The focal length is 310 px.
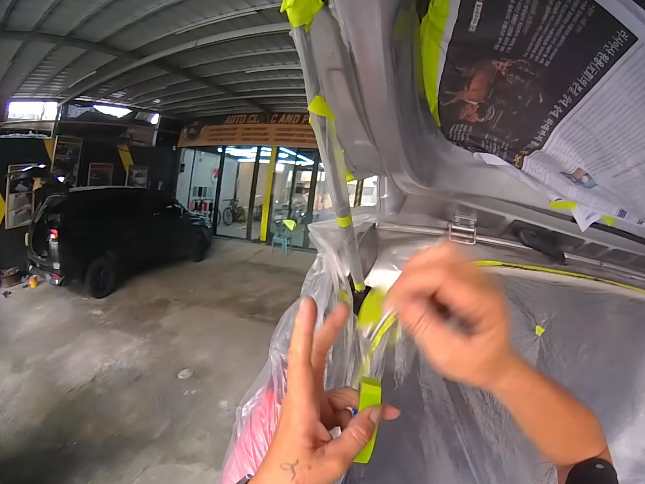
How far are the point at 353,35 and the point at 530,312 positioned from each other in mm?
598

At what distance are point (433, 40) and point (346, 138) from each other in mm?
178

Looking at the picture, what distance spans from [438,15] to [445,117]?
0.528ft

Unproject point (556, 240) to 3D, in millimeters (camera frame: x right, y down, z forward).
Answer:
(525, -19, 541)

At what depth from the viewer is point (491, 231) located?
0.596m

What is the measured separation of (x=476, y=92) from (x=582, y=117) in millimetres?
132

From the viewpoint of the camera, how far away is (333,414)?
243 millimetres

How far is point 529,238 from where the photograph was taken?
0.543 meters

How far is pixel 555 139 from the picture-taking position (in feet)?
0.921

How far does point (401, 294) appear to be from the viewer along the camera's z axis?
7.91 inches

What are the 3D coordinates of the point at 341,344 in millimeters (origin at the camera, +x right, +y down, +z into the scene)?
(30, 176, 503)

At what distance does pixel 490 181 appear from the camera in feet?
1.368

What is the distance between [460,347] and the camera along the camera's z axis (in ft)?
0.598

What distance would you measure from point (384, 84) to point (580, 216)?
451 mm

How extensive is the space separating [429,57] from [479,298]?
0.255 m

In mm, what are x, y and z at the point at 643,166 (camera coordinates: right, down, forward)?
(339, -101, 181)

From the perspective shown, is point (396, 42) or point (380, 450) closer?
point (396, 42)

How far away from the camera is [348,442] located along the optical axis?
0.198 meters

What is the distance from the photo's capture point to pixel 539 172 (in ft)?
1.219
